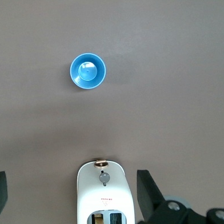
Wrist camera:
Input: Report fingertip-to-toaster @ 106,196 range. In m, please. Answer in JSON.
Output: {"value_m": 0.357}
